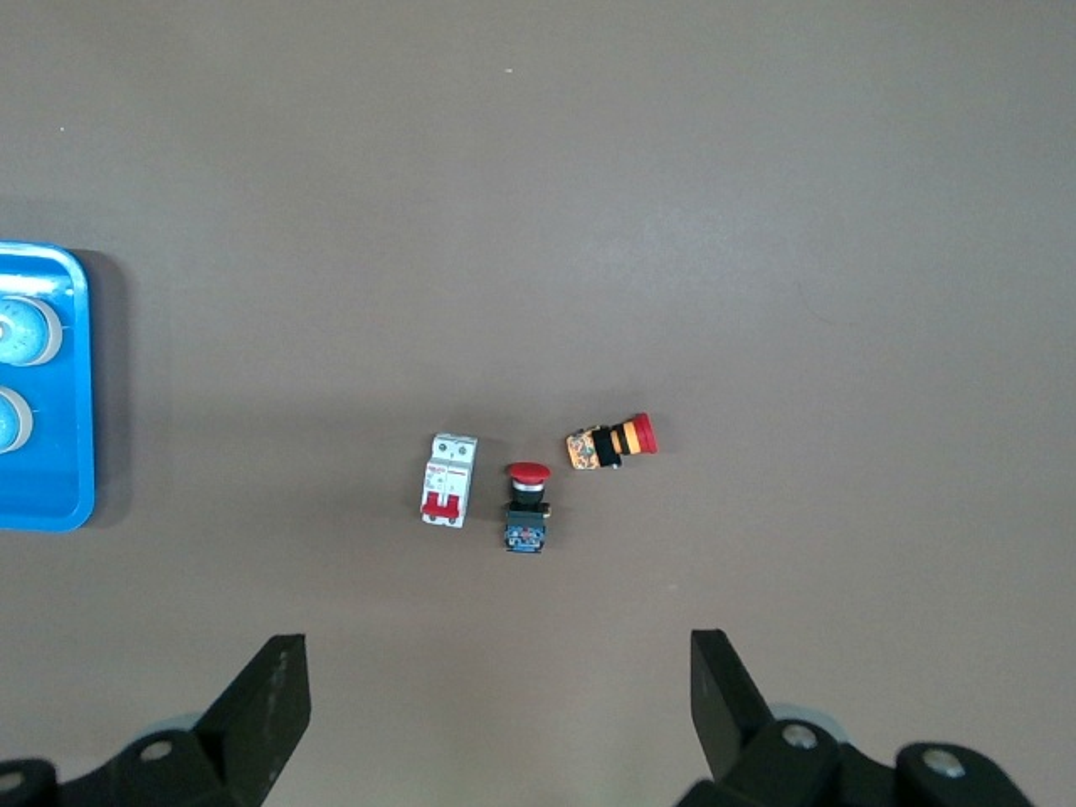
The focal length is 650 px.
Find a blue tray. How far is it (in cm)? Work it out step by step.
Position in the image: (46, 474)
Endpoints: (47, 246), (47, 530)
Apparent size = 530 - 246 = 284 px
True size ≈ 26.1 cm
Depth = focal length × true size / apparent size = 650 × 26.1 / 284 = 59.7 cm
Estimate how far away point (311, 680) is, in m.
0.648
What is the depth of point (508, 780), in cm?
65.7
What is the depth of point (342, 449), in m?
0.614
